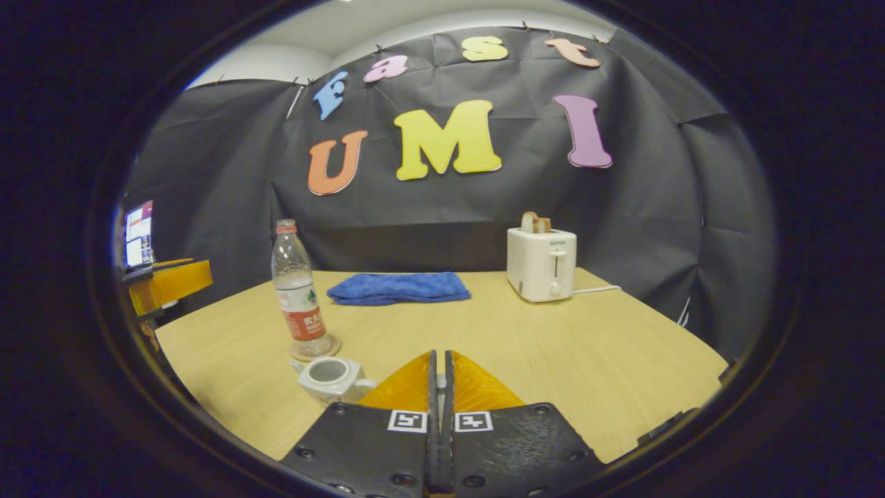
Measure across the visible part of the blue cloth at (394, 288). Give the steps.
True span ≈ 32.3 cm
Edge pixels: (327, 290), (464, 287)
Span in pixels = √((464 - 327)² + (290 - 287)²) = 137 px
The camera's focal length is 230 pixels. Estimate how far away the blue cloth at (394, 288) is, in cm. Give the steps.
Depth = focal length × true span / span in pixels = 230 × 32.3 / 137 = 54.2 cm
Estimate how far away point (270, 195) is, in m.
0.761
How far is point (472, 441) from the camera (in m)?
0.053
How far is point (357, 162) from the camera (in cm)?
72.6
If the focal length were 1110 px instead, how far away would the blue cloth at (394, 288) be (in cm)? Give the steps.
Depth = focal length × true span / span in pixels = 1110 × 32.3 / 137 = 261.7 cm
